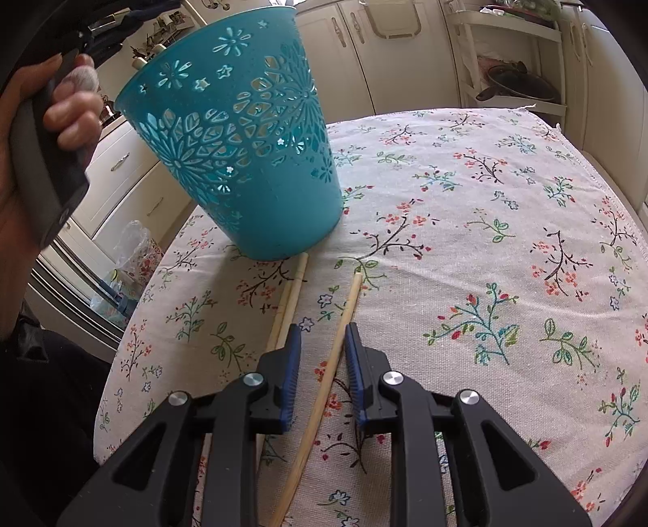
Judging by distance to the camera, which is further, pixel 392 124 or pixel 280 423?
pixel 392 124

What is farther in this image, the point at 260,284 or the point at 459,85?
the point at 459,85

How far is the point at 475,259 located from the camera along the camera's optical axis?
0.424 ft

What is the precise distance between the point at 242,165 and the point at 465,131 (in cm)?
24.9

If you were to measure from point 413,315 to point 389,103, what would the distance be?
40.16 inches

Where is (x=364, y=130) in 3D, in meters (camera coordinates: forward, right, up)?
(0.284, 0.053, 0.184)

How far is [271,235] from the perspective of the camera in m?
0.17

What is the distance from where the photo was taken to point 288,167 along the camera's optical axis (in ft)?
0.44

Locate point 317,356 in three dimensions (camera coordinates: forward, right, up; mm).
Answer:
(127, -3, -45)

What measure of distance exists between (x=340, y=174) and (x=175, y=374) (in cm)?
22.7

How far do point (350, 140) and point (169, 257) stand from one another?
255 millimetres

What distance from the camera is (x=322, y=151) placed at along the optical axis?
0.15m

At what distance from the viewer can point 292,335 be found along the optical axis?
11.7 centimetres

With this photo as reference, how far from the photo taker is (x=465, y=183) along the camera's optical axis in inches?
6.70

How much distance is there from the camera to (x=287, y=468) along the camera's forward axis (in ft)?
0.30

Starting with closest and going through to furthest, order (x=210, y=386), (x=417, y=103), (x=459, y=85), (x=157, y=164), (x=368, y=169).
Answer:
1. (x=210, y=386)
2. (x=368, y=169)
3. (x=459, y=85)
4. (x=417, y=103)
5. (x=157, y=164)

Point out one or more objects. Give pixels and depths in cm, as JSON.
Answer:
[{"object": "teal basket", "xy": [243, 154], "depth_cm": 11.5}, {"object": "single round wooden chopstick", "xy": [324, 389], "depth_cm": 11.4}]

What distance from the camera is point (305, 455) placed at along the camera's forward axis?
0.09 m
